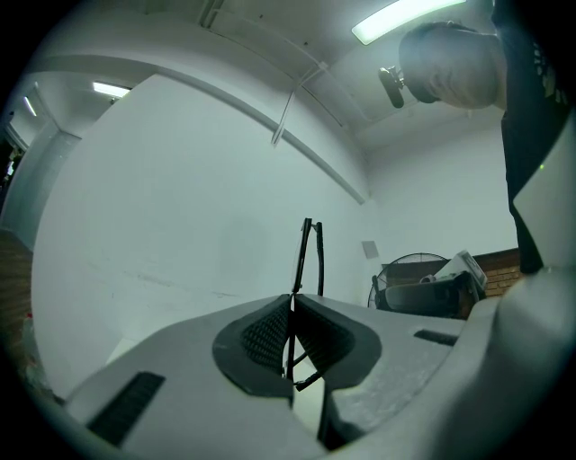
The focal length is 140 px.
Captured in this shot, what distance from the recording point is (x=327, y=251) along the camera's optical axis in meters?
0.993

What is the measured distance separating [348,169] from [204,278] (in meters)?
1.609

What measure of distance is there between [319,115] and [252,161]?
116.0cm

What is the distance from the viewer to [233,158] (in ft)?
2.147

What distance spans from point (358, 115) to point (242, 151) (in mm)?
1775

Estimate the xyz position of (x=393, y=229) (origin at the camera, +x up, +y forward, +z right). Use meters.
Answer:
(-0.015, 1.309, 1.173)

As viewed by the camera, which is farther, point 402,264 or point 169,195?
point 402,264

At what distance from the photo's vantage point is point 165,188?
442 millimetres

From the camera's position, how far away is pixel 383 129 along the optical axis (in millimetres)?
1468

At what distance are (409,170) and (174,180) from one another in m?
2.270

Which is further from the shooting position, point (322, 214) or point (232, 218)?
point (322, 214)

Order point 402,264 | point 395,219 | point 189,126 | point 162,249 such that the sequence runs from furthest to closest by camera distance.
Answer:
point 395,219, point 402,264, point 189,126, point 162,249

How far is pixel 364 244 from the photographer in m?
1.379

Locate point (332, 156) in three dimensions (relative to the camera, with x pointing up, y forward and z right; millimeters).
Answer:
(699, 1204, 422)

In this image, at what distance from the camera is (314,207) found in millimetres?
983

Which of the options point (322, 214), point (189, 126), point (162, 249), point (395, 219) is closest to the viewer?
point (162, 249)

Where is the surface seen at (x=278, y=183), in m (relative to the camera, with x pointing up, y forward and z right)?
(0.277, 0.816, -0.066)

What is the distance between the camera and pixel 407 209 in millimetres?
1253

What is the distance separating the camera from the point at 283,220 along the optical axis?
79.1 cm

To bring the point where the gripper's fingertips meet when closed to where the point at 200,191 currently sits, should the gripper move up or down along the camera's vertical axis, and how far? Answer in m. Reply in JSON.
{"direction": "up", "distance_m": 0.217}

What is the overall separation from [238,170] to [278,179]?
257 mm

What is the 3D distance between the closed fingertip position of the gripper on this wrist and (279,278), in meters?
0.643

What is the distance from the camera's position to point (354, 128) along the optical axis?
62.48 inches

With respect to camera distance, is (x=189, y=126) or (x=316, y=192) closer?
(x=189, y=126)

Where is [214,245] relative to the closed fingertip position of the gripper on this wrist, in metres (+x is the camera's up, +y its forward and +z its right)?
(-0.023, 0.435, -0.331)

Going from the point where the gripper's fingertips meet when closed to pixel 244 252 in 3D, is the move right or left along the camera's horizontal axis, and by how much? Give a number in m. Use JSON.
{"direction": "left", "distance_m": 0.220}

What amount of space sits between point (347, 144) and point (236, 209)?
172.2 centimetres
